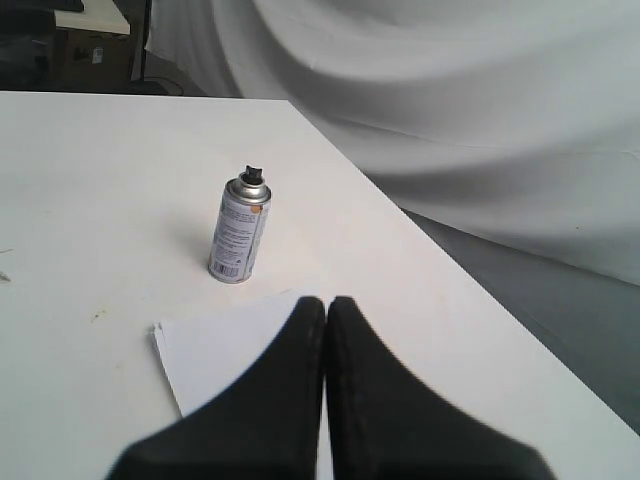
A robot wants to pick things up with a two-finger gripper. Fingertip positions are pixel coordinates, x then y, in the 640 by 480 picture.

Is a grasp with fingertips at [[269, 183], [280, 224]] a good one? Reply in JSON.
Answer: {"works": false, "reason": "slips"}

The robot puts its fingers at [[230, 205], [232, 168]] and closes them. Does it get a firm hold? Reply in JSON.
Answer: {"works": false, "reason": "slips"}

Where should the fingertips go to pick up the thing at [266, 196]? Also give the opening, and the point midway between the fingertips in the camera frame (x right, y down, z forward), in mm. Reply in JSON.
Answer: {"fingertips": [[211, 184], [283, 197]], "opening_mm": 88, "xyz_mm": [-87, -35, 598]}

